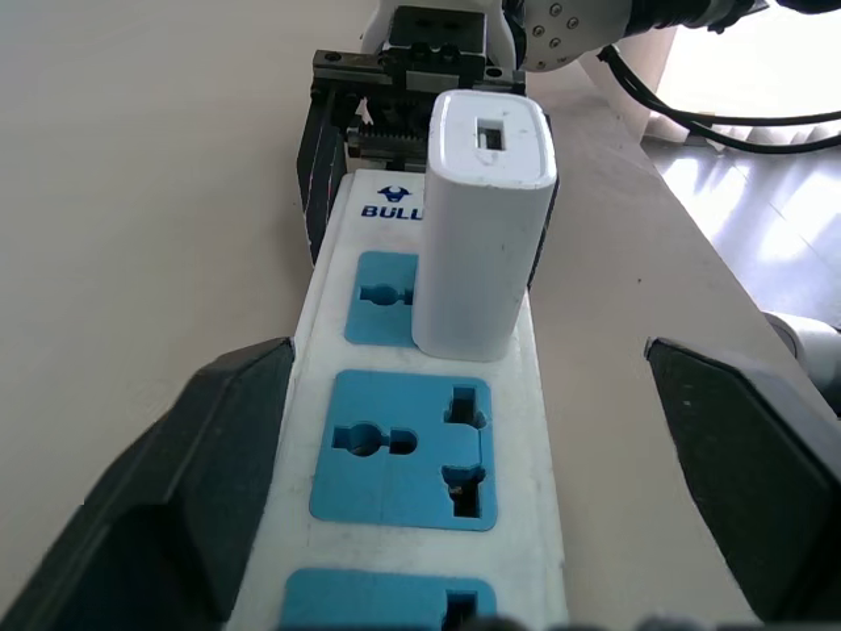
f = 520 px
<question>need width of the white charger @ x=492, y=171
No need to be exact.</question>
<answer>Roughly 2 cm.</answer>
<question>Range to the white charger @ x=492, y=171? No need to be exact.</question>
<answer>Roughly 10 cm.</answer>
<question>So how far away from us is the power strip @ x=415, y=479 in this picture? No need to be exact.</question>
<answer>Roughly 10 cm.</answer>
